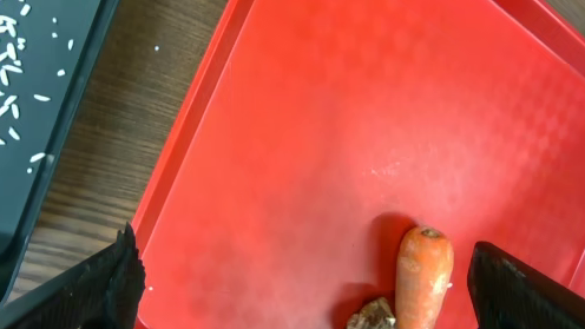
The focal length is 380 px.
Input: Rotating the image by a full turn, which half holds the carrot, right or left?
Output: Right
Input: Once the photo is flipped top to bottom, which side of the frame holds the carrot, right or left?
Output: Right
